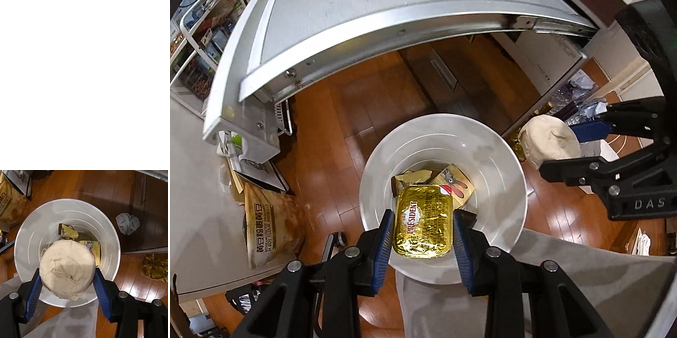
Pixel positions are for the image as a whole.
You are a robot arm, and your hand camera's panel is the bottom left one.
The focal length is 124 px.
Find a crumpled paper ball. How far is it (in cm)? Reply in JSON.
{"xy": [67, 270], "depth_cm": 10.1}
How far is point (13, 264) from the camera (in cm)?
91.4
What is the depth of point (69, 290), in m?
0.097
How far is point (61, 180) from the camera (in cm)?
86.6
